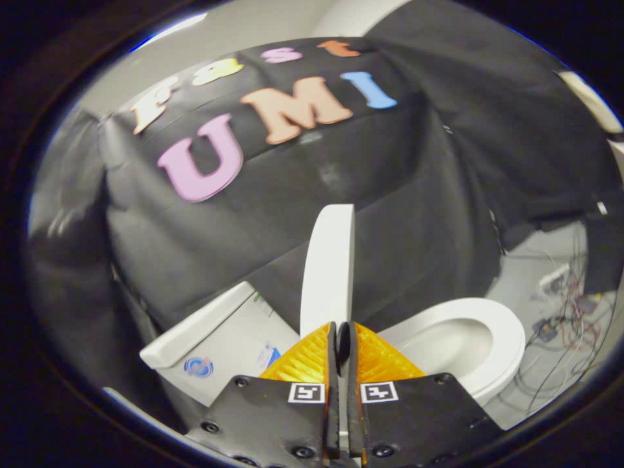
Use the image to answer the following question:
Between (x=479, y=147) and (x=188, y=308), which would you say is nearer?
(x=188, y=308)

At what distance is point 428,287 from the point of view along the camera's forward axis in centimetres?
71.6

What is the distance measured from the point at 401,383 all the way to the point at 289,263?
2.024ft

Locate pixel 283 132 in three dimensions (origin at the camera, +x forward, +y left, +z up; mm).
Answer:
(631, 109, 385)

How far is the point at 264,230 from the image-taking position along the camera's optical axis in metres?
0.658

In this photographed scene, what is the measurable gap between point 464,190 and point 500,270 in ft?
1.726

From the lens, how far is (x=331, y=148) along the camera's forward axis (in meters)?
0.669

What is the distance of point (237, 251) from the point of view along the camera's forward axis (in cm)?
64.1

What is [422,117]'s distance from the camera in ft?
2.485

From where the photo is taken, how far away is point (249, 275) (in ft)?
2.107

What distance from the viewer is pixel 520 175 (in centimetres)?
62.3

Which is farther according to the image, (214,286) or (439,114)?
(439,114)

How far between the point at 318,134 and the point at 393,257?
0.554m

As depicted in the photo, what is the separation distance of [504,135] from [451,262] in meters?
0.803

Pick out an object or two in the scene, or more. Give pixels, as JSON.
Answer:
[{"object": "tank", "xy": [217, 338]}, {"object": "toilet lid", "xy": [329, 273]}, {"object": "seat", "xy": [496, 338]}]

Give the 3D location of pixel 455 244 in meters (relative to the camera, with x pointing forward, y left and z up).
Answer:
(0.748, -0.600, -0.044)

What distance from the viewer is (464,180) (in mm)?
778
